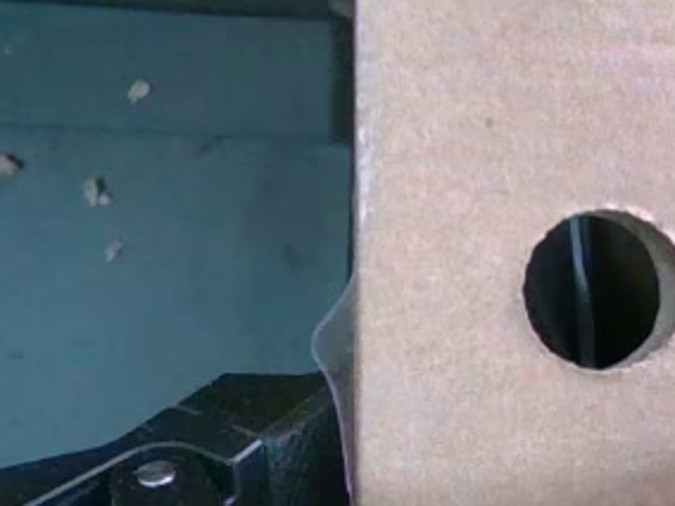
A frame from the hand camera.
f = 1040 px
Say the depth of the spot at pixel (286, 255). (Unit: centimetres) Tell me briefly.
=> Estimated at 37.9 centimetres.
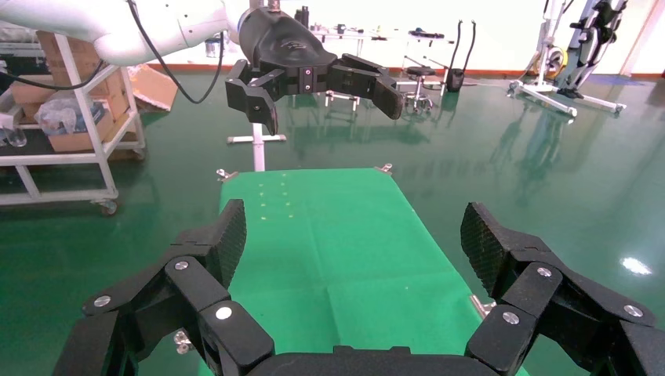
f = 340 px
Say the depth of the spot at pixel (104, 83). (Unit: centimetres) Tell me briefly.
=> Estimated at 185.3 centimetres.
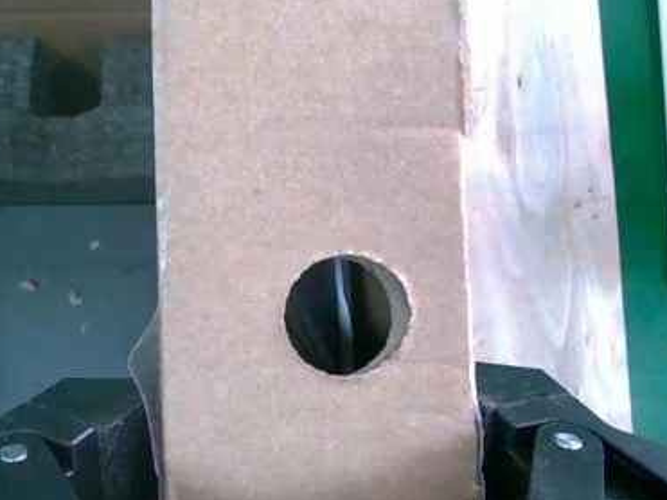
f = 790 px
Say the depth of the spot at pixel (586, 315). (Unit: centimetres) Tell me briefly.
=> Estimated at 106.8 centimetres.
